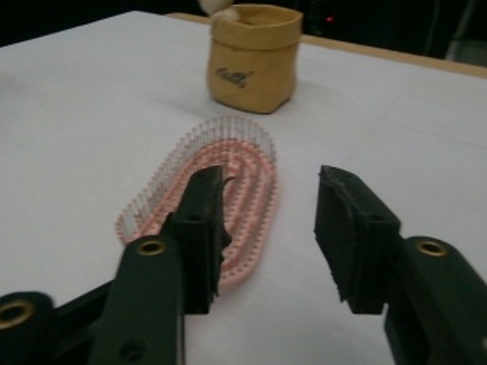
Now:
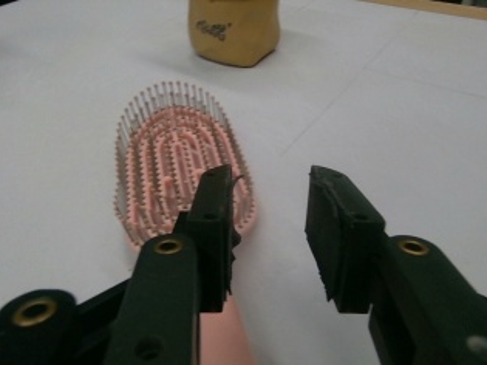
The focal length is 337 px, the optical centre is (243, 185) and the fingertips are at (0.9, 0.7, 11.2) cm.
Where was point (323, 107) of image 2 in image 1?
[345, 157]
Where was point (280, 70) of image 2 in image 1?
[298, 118]
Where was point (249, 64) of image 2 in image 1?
[267, 111]
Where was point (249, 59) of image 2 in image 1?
[268, 106]
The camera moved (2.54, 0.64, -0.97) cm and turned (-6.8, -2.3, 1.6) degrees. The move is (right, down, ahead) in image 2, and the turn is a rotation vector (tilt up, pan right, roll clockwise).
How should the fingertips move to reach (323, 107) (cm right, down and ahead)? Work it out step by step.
Same point in image 1: (345, 157)
Lens distortion: small
With the camera's turn undone = (345, 157) rotated by (6.8, 2.3, -1.6) degrees = (361, 112)
Shift in x = 361 − 323 = 38 px
Pixels from centre = 361 − 243 = 118 px
Depth = (focal length × move right − pixels from centre × move ahead) ÷ shift = (337 × 2.54 − 118 × (-0.97)) ÷ 38 = (855.98 − (-114.46)) ÷ 38 = 970.44 ÷ 38 = 25.5 cm
Right of the camera = (x − centre x) × depth ÷ focal length = (323 − 243) × 25.5 ÷ 337 = 6.1 cm
Down from the camera = (y − centre y) × depth ÷ focal length = (107 − 185) × 25.5 ÷ 337 = -5.9 cm
Offset = (right, down, depth) − fingertips = (6.1, -5.9, 25.5) − (0.9, 0.7, 11.2) = (5.2, -6.6, 14.3) cm
Between the fingers? no
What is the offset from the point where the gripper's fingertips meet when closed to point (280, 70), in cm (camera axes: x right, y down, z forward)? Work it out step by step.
Same point in image 1: (298, 118)
Lens distortion: small
With the camera's turn undone = (298, 118) rotated by (6.8, 2.3, -1.6) degrees = (311, 73)
Shift in x = 311 − 280 = 31 px
Pixels from centre = 311 − 243 = 68 px
Depth = (focal length × move right − pixels from centre × move ahead) ÷ shift = (337 × 2.54 − 68 × (-0.97)) ÷ 31 = (855.98 − (-65.96)) ÷ 31 = 921.94 ÷ 31 = 29.7 cm
Right of the camera = (x − centre x) × depth ÷ focal length = (280 − 243) × 29.7 ÷ 337 = 3.3 cm
Down from the camera = (y − centre y) × depth ÷ focal length = (70 − 185) × 29.7 ÷ 337 = -10.1 cm
Offset = (right, down, depth) − fingertips = (3.3, -10.1, 29.7) − (0.9, 0.7, 11.2) = (2.4, -10.8, 18.5) cm
Between the fingers? no
